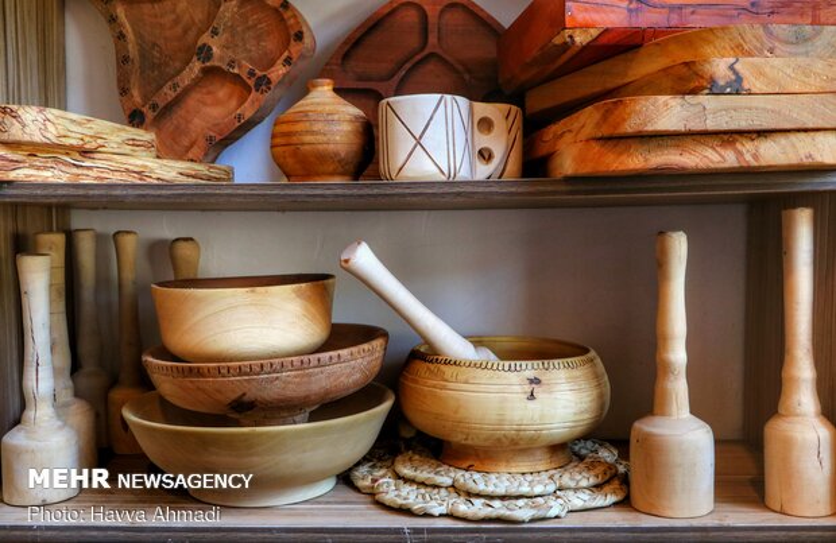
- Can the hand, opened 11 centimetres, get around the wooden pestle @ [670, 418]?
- Yes
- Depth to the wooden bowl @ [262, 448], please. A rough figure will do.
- 98 centimetres
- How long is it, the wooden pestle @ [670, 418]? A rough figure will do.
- 27 centimetres
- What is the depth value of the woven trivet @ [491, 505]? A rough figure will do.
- 99 centimetres
